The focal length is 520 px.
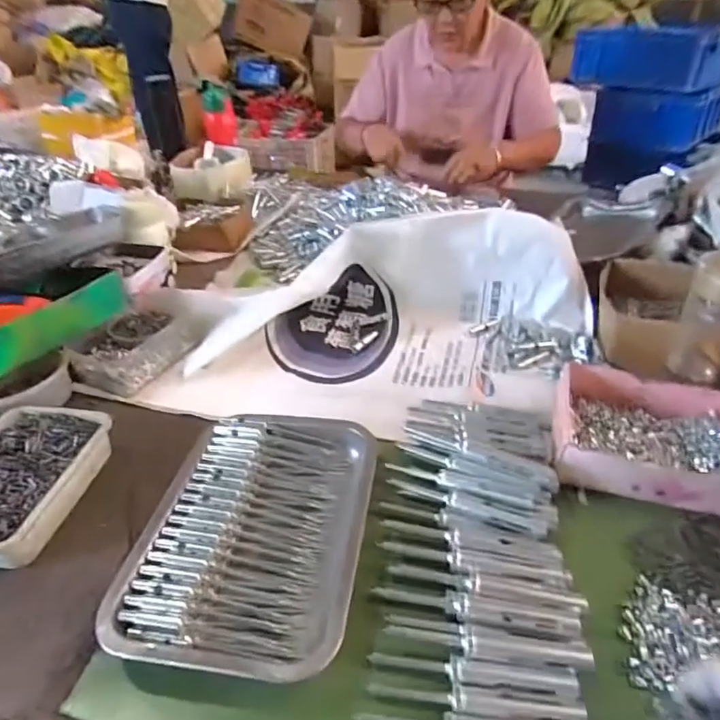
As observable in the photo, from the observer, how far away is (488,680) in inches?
14.68

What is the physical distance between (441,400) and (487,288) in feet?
0.751

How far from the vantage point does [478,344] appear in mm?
718

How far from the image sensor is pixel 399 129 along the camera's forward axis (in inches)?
53.63

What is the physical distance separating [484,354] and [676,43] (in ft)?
4.241

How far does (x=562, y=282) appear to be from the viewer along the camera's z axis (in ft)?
2.373

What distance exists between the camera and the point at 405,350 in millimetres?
717

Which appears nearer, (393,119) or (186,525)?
(186,525)

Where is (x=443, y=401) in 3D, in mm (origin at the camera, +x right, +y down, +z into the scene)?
(100, 50, 619)

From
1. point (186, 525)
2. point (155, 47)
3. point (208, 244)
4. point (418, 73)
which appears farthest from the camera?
point (155, 47)

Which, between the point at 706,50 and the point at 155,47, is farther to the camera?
the point at 155,47

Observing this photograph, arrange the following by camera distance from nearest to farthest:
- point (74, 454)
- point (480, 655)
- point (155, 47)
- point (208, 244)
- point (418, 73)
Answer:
point (480, 655)
point (74, 454)
point (208, 244)
point (418, 73)
point (155, 47)

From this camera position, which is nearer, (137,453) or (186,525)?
(186,525)

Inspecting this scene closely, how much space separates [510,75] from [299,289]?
2.938 ft

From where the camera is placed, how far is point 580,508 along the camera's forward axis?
0.501 m

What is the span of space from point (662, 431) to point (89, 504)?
23.69 inches

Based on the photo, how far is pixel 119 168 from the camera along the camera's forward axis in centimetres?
114.9

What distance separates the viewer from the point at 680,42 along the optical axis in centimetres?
137.5

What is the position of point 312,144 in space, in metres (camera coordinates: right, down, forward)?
(-0.242, -1.101, 2.648)

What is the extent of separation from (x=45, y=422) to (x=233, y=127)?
0.935 m

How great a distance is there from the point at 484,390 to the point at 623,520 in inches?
8.55

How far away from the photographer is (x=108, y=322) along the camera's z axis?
700 mm

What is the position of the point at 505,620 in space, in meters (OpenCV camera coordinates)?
(0.111, 0.198, 0.393)
